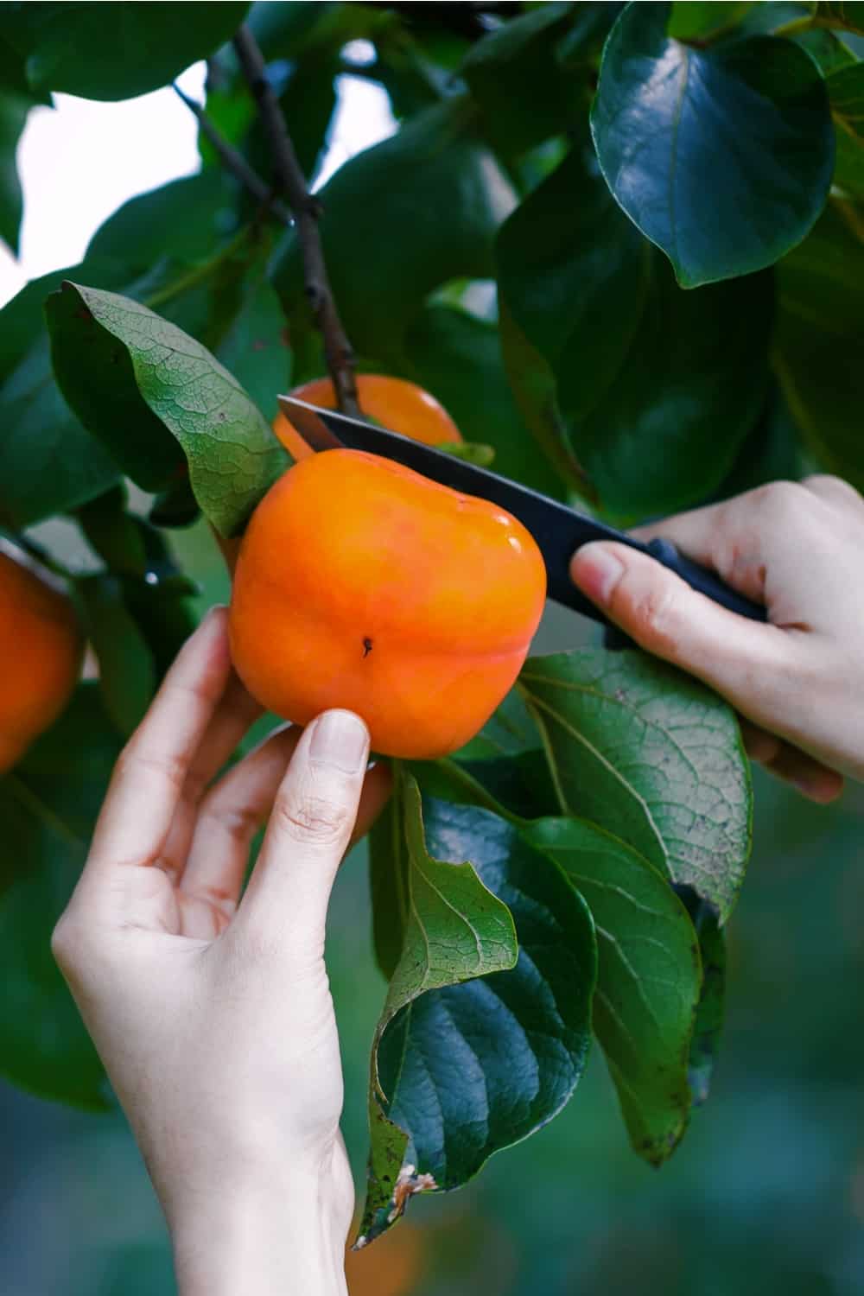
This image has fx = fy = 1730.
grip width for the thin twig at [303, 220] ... 0.7 centimetres
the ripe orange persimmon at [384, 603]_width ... 6.9 centimetres
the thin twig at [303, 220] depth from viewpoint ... 49.0 centimetres
